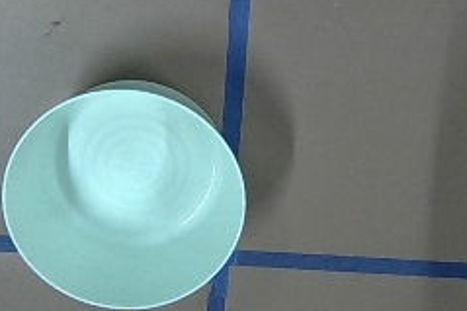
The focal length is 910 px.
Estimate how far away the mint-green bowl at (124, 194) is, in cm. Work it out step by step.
True size ~ 11.6 cm
Edge pixels: (72, 97), (175, 301)
Size in the image = sqrt((175 - 72)**2 + (301 - 97)**2) = 229 px
Depth = focal length * true size / size in the image = 910 * 11.6 / 229 = 46.1 cm
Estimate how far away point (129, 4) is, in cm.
46.2
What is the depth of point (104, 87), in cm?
45.5
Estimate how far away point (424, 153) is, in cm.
48.6
